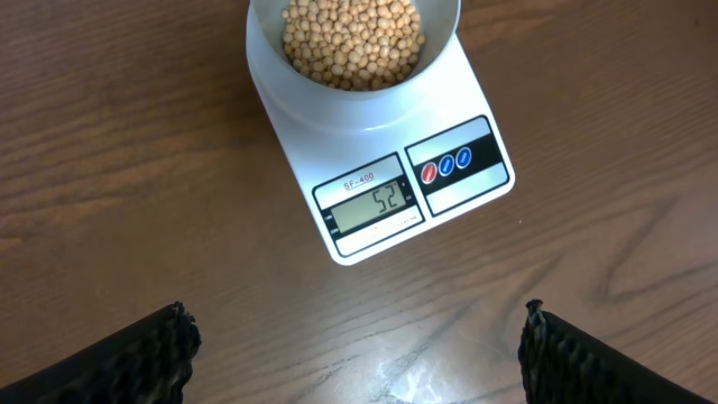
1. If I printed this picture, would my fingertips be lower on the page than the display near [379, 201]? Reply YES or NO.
YES.
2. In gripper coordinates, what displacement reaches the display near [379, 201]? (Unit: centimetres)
It's 1.3 cm right, 4.3 cm down and 16.6 cm forward in the gripper's frame.
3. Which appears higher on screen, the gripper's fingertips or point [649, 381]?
The gripper's fingertips are higher in the photo.
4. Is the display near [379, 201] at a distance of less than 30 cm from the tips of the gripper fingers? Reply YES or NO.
YES
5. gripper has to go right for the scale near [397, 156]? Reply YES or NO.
YES
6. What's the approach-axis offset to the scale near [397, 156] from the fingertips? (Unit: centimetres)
18.1 cm from the fingertips.
